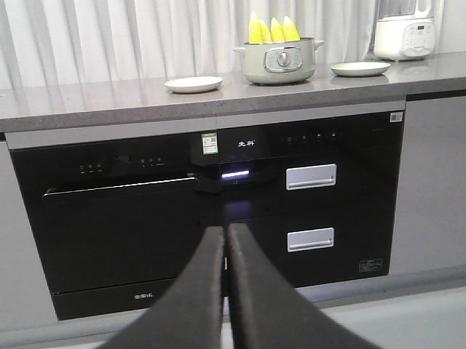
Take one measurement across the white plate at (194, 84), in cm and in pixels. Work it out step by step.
Actual span ≈ 17.0 cm
Edges: (168, 87), (221, 82)
Span in pixels = √((221 − 168)² + (87 − 82)²) = 53 px
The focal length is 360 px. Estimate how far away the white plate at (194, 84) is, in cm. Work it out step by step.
Depth = focal length × actual span ÷ span in pixels = 360 × 17.0 ÷ 53 = 115.5 cm
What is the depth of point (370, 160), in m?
1.177
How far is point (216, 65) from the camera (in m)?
1.644
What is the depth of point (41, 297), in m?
1.201
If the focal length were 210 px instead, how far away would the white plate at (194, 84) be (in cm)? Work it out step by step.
Depth = focal length × actual span ÷ span in pixels = 210 × 17.0 ÷ 53 = 67.4 cm
